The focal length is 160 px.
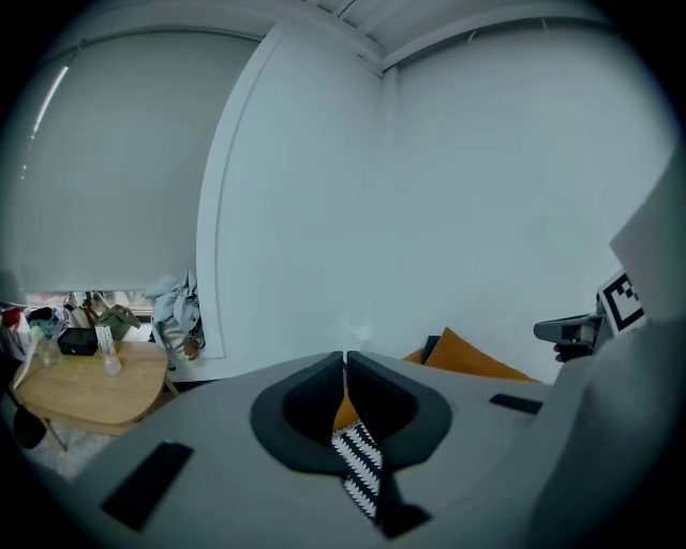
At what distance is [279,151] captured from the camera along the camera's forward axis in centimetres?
73.8

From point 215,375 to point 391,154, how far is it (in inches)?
76.21

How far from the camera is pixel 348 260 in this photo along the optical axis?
116.5cm

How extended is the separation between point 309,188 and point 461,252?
0.896m

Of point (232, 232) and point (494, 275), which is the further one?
point (232, 232)

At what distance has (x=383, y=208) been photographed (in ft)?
3.523

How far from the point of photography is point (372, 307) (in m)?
1.133

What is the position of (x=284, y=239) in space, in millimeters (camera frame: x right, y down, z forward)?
(-336, -189, 883)

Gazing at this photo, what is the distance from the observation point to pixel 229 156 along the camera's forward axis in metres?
0.614

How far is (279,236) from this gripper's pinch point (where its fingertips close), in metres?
0.877

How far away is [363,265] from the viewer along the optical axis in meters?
1.197

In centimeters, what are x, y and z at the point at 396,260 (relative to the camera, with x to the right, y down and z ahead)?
(33.0, -8.1, 99.6)

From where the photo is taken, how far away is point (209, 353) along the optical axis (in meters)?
0.743

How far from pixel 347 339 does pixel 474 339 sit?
87.1cm

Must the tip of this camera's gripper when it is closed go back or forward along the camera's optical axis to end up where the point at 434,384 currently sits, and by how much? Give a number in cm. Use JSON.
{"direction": "back", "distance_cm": 5.0}

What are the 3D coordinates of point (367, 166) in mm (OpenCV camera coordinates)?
(170, -775, 1057)

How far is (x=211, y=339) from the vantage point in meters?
0.745

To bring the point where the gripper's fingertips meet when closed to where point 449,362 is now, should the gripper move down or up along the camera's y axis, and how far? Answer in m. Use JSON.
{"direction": "down", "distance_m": 0.318}

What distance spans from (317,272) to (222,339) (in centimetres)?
71.9

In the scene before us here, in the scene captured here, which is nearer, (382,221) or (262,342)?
(262,342)

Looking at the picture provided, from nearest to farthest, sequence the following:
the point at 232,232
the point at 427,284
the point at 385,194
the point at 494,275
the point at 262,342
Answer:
the point at 494,275, the point at 232,232, the point at 427,284, the point at 262,342, the point at 385,194

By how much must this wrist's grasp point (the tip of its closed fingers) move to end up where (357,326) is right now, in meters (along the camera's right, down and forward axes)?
(0.097, 0.358, 1.093)

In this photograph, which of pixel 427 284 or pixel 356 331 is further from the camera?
pixel 356 331

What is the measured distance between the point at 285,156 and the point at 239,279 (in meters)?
0.729

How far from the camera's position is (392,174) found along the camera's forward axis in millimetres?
1002

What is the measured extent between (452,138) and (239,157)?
1154mm

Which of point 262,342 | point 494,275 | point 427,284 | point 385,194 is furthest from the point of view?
point 385,194
